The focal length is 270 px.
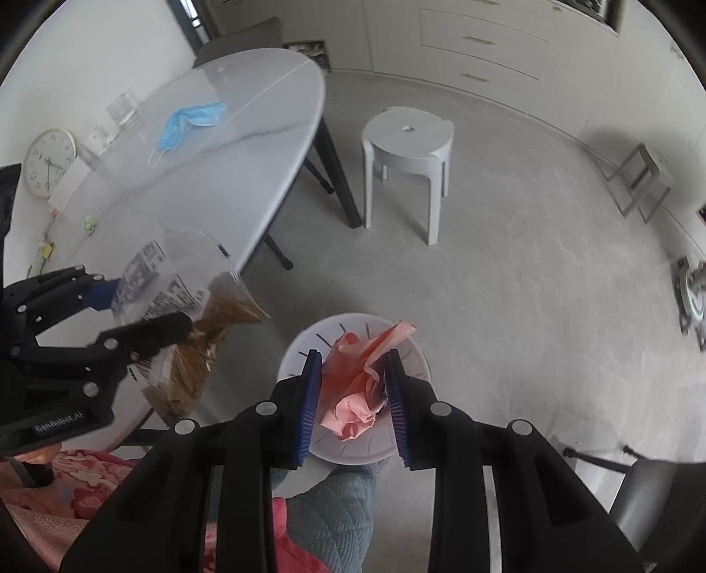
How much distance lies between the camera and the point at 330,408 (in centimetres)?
10.6

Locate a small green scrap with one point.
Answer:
(91, 224)

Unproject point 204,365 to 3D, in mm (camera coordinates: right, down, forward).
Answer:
(-80, 41, 128)

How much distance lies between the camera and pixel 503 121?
1276 millimetres

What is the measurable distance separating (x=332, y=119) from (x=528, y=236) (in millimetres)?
1301

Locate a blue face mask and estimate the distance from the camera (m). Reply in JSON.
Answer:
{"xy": [190, 121], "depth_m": 0.356}

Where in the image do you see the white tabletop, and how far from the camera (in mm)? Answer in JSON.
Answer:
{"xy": [247, 132], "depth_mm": 341}

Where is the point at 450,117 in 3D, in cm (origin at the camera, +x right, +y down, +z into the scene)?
(59.2, -103.8, 132.8)

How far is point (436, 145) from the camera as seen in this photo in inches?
27.03

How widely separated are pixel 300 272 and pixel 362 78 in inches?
66.24

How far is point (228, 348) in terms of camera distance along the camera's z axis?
1009mm

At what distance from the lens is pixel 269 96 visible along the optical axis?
381mm

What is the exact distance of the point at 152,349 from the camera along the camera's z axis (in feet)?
0.322

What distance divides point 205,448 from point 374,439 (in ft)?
1.519

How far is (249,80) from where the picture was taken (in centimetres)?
43.6

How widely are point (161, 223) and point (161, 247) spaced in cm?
24.7

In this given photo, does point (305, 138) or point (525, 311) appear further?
point (525, 311)

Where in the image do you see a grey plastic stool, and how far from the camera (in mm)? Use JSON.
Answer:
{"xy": [408, 150], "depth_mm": 691}

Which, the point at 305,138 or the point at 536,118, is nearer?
the point at 305,138

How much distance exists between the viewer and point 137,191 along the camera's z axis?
35.6 cm

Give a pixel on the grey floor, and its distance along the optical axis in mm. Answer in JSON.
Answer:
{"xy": [530, 273], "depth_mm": 935}

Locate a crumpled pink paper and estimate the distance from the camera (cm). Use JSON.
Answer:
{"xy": [358, 384], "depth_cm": 10.3}

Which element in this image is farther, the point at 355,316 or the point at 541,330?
the point at 541,330
